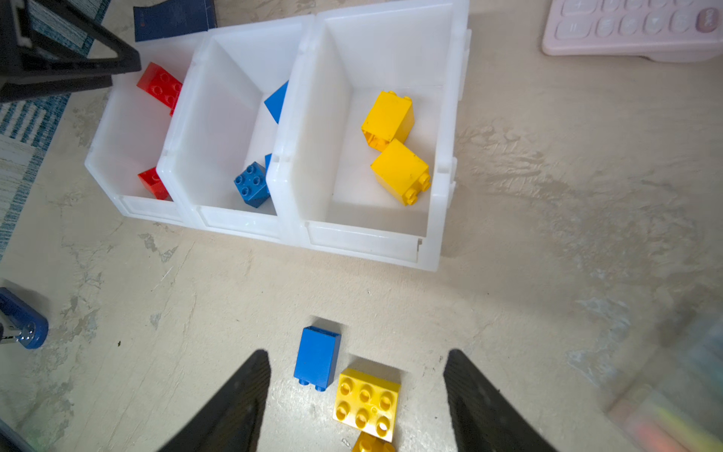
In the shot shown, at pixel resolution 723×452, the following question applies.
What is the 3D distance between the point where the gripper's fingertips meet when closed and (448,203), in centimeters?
10.7

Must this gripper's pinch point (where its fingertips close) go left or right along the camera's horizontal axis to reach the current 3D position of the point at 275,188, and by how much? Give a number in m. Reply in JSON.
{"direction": "left", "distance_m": 0.061}

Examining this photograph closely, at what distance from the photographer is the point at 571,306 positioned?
0.19 metres

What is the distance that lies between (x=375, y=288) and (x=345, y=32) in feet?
0.68

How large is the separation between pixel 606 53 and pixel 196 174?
370mm

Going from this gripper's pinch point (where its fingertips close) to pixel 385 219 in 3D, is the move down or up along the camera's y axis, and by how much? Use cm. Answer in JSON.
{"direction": "up", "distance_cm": 5.3}

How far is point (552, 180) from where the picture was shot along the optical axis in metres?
0.21

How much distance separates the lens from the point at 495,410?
0.07 meters

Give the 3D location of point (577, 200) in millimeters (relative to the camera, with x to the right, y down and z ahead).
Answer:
(172, -16, 200)

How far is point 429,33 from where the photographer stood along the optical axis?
7.86 inches

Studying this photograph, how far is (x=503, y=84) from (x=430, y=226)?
164mm

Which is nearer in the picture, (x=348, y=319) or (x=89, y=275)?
(x=348, y=319)

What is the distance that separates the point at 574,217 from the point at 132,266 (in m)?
0.48

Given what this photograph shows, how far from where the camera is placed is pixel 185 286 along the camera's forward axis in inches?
11.62

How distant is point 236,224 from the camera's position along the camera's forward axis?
0.799 feet

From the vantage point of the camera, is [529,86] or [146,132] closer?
[529,86]

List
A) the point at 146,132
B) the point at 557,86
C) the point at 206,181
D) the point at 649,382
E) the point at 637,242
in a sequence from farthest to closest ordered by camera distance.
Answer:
the point at 146,132, the point at 206,181, the point at 557,86, the point at 637,242, the point at 649,382

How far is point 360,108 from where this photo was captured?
0.27 m

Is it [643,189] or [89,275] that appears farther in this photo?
[89,275]

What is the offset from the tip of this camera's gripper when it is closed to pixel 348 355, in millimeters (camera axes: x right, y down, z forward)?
(-7, 60, 131)

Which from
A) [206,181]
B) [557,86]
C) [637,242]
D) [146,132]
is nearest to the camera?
[637,242]

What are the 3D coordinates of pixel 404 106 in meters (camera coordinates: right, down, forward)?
(0.041, -0.095, 0.223)

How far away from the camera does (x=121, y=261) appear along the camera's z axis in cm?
33.4

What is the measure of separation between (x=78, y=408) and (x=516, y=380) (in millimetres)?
471

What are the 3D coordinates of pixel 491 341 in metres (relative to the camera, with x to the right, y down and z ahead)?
(0.103, 0.086, 0.197)

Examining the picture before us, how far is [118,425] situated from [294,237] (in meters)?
0.29

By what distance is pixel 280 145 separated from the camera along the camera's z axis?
19.6 cm
